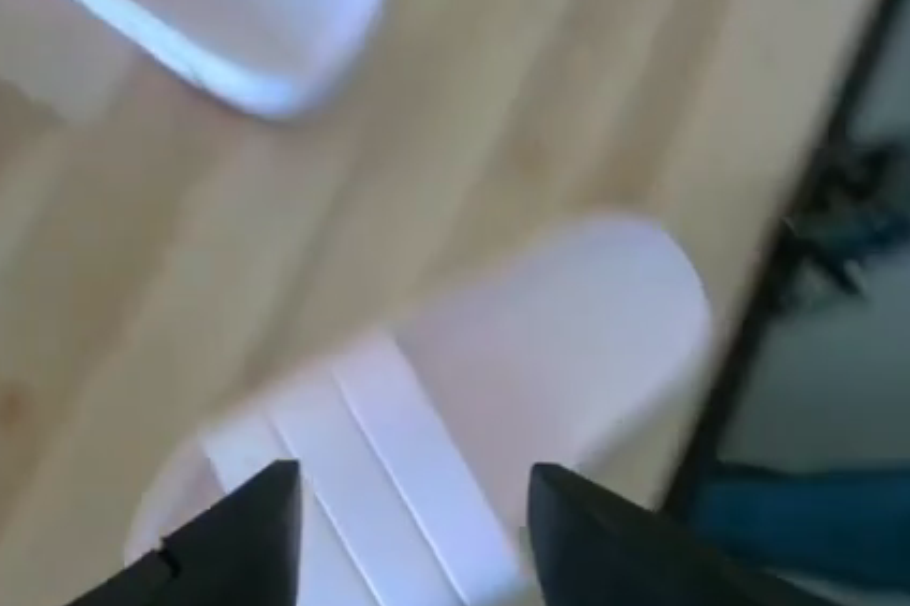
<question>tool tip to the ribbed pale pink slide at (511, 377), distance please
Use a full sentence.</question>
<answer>The ribbed pale pink slide at (511, 377) sits 17.3 cm from the gripper's fingertips.</answer>
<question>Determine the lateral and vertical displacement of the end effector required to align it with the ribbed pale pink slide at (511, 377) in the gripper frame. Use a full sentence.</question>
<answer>To line the gripper up with the ribbed pale pink slide at (511, 377) in its own frame, it should move 5.1 cm to the right and 4.0 cm down.</answer>
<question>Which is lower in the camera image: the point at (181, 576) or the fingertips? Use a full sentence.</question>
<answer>The point at (181, 576) is lower in the camera image.</answer>
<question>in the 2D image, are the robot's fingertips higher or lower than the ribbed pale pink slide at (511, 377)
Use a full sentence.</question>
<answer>The robot's fingertips are lower in the 2D image.</answer>
